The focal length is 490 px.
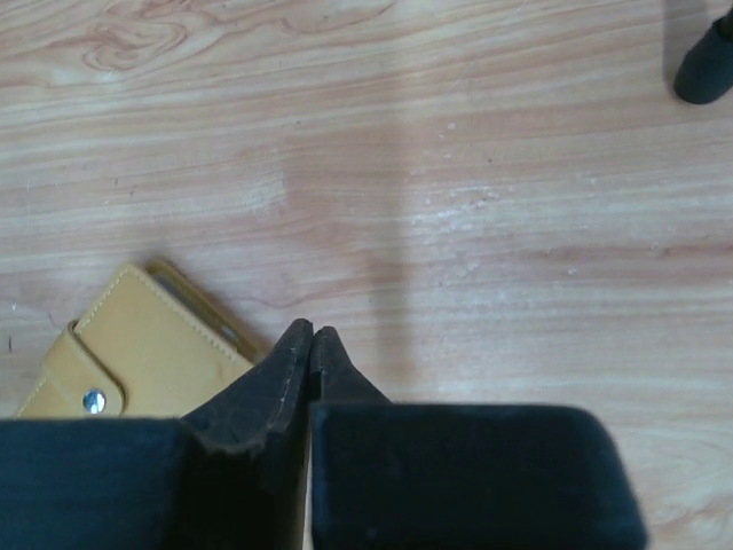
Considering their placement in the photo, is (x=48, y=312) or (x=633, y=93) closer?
(x=633, y=93)

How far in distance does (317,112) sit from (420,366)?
0.357ft

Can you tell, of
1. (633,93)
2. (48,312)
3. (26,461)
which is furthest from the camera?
(48,312)

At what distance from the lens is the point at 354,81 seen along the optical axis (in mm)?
191

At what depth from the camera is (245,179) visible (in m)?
0.197

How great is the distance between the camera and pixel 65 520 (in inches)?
1.13

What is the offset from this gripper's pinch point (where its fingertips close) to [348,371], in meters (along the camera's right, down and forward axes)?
(0.013, 0.003, -0.048)

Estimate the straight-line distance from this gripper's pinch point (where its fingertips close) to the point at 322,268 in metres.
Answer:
0.054

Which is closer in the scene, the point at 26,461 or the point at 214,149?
the point at 26,461

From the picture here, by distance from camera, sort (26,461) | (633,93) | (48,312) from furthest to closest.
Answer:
1. (48,312)
2. (633,93)
3. (26,461)

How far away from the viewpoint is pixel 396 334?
0.654ft

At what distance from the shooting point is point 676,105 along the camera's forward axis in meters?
0.185

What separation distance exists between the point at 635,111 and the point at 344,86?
0.356ft

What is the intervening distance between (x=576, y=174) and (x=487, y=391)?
0.295 ft

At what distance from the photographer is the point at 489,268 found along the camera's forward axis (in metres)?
0.195

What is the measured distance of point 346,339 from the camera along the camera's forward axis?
0.659 feet

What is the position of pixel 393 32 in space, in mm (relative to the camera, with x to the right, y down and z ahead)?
(10, -93, 188)

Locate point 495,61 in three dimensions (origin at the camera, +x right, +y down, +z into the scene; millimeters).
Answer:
(48, -80, 187)

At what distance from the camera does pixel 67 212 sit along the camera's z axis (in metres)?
0.203

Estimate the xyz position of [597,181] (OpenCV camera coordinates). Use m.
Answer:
(0.086, -0.035, 0.189)

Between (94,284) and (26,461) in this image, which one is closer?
(26,461)

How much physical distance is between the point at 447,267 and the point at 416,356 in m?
0.038

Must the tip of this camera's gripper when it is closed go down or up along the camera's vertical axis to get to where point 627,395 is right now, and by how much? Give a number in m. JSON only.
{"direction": "down", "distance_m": 0.030}

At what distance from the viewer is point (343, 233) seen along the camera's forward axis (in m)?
0.197

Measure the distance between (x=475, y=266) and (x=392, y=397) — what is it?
62 millimetres

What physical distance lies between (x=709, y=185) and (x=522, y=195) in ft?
0.217

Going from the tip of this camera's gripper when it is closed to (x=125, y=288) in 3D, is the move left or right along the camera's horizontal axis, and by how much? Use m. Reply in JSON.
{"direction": "left", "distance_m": 0.080}
